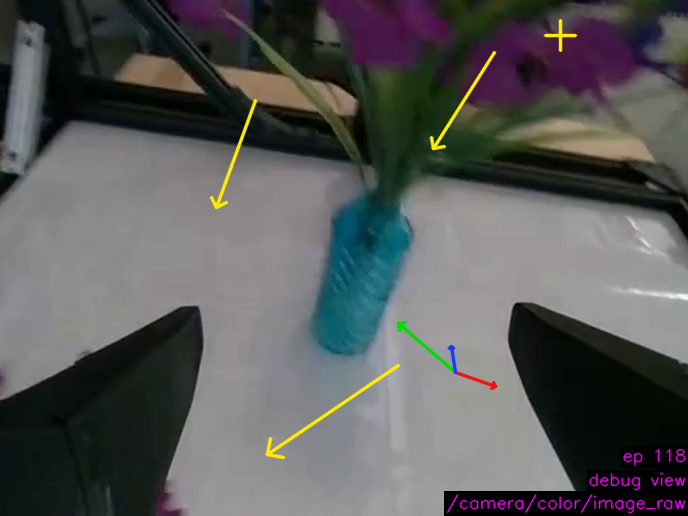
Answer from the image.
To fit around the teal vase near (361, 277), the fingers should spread 0.05 metres.
